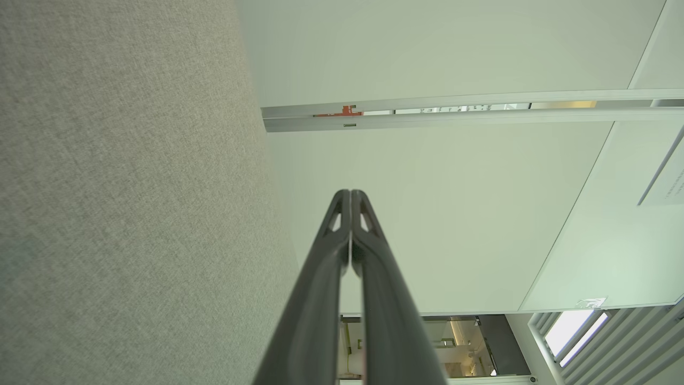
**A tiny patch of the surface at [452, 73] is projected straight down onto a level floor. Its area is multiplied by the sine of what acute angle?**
1 deg

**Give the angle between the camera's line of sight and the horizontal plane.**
6 deg

